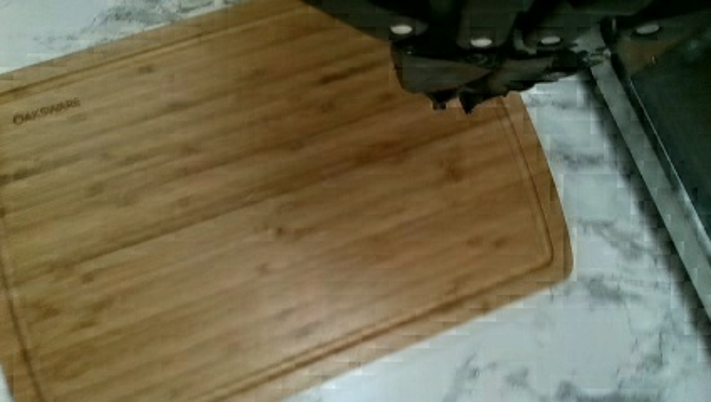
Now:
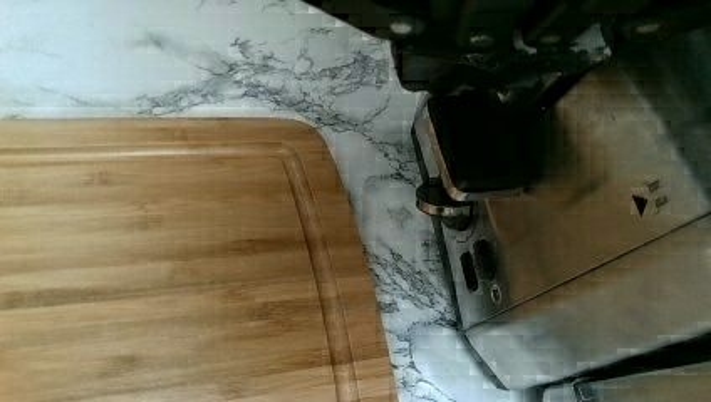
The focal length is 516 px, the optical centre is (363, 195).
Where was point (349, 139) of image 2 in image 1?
out of view
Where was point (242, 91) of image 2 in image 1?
out of view
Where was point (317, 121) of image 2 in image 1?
out of view
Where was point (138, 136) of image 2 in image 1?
out of view
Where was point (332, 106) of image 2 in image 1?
out of view
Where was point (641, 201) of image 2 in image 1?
out of view
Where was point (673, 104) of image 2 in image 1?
out of view
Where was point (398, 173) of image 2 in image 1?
out of view
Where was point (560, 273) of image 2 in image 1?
out of view
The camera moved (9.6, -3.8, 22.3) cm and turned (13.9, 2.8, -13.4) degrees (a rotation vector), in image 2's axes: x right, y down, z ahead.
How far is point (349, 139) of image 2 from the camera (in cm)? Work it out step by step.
In image 1: out of view, so can't triangulate
Depth ≈ 29.0 cm
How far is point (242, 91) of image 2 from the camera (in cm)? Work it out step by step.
In image 1: out of view, so can't triangulate
Depth ≈ 28.9 cm
